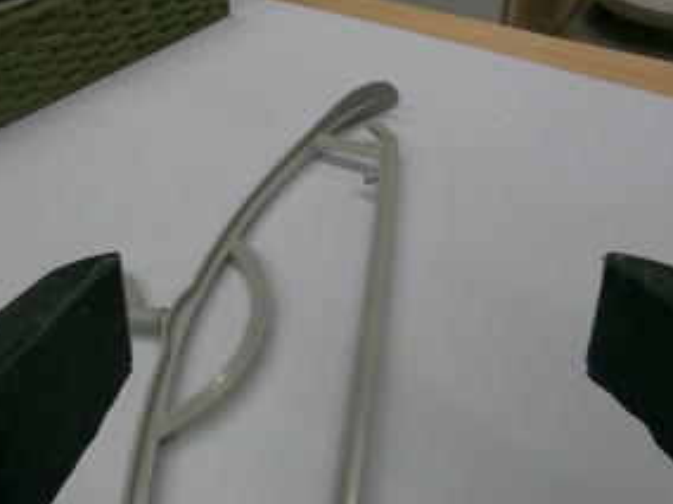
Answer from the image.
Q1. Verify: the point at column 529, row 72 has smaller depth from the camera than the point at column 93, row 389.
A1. No

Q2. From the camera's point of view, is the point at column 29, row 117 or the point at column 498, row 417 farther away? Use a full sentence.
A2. Of the point at column 498, row 417 and the point at column 29, row 117, the more distant from the viewpoint is the point at column 29, row 117.

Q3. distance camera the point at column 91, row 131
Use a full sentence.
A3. The point at column 91, row 131 has a depth from the camera of 39.7 centimeters.

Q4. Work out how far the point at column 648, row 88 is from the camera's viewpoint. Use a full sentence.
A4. In camera coordinates, the point at column 648, row 88 has a depth of 40.6 centimeters.

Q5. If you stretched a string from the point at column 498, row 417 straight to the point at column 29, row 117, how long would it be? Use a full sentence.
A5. In the real scene, the point at column 498, row 417 and the point at column 29, row 117 are separated by 42.6 centimeters, point to point.

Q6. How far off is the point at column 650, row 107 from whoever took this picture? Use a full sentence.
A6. The point at column 650, row 107 appears at a camera distance of 36.3 centimeters.

